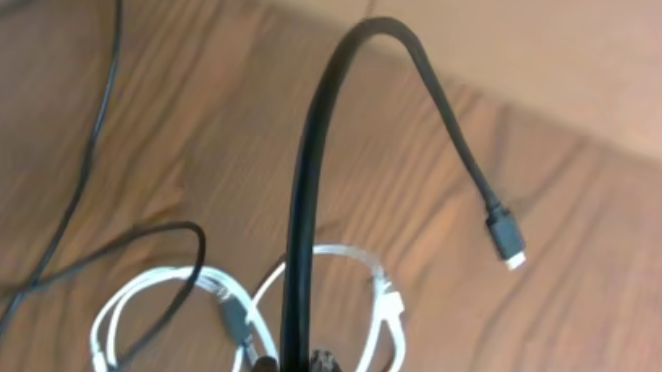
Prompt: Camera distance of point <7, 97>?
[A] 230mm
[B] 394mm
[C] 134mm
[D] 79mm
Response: B

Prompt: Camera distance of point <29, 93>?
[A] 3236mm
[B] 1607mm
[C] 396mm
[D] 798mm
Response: C

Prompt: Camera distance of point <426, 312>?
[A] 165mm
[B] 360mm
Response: B

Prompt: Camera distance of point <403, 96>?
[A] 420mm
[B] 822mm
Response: A

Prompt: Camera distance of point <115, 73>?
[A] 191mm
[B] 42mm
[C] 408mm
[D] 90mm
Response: C

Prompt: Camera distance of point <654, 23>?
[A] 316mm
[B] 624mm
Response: A

